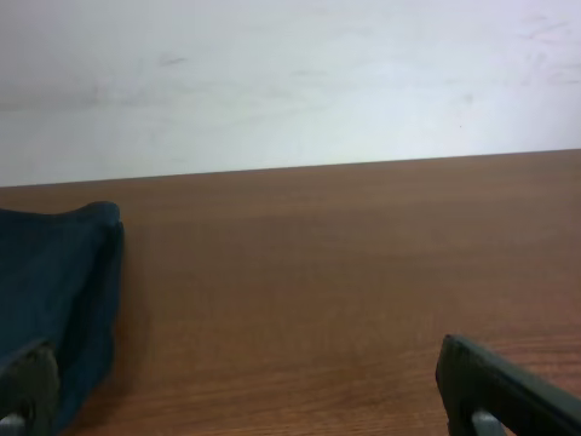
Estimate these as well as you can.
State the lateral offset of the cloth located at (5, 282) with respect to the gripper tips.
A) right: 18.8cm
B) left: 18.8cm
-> B)
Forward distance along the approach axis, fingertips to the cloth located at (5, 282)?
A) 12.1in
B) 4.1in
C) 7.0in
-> C)
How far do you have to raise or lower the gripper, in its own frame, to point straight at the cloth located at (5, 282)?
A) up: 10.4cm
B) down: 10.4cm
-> B)
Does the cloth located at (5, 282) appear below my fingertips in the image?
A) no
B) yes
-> A)
